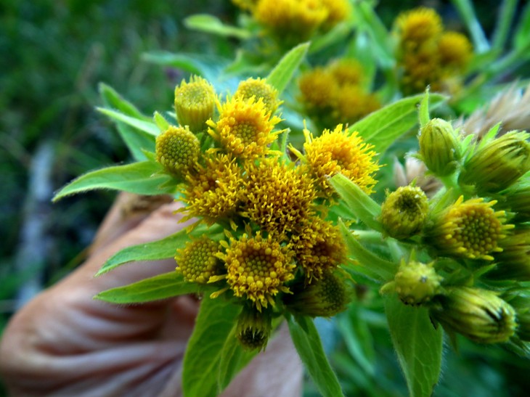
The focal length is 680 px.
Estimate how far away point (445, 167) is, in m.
0.115
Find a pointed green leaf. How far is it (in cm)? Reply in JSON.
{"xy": [121, 180], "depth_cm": 12.5}
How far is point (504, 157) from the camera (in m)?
0.110
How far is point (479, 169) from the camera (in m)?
0.113
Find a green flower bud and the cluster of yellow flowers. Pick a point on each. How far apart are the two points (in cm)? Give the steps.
Green flower bud: at (476, 315), depth ≈ 10.4 cm
Cluster of yellow flowers: at (261, 201), depth ≈ 11.3 cm
Difference across the image ≈ 3.7 cm
Depth difference = 11.3 - 10.4 = 0.9 cm
Straight-line distance = √(difference across the image² + depth difference²) = √(3.7² + 0.9²) = 3.8 cm
